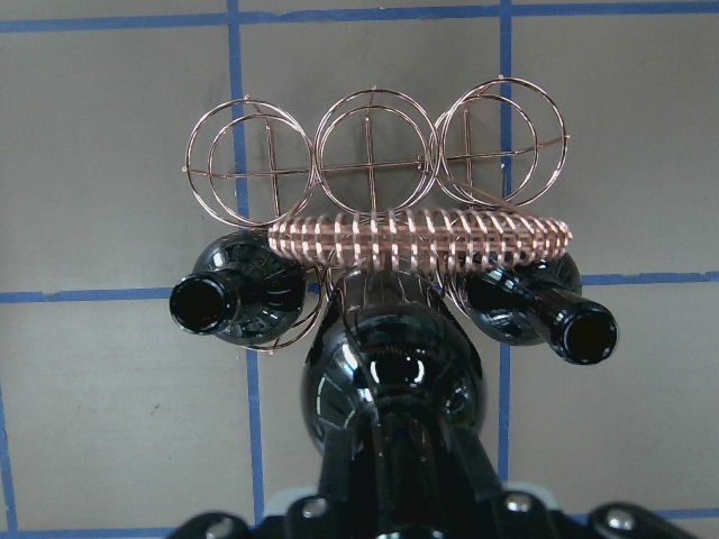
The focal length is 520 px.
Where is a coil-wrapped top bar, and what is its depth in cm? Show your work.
Position in the image: (443, 241)
Edge pixels: (269, 241), (569, 241)
Size in the image = 569 - 269 = 300 px
Real size ≈ 9.4 cm
Distance = focal length * real size / size in the image = 520 * 9.4 / 300 = 16.3 cm
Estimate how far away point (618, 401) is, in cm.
49.9
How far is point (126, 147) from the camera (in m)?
0.46
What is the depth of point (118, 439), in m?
0.50
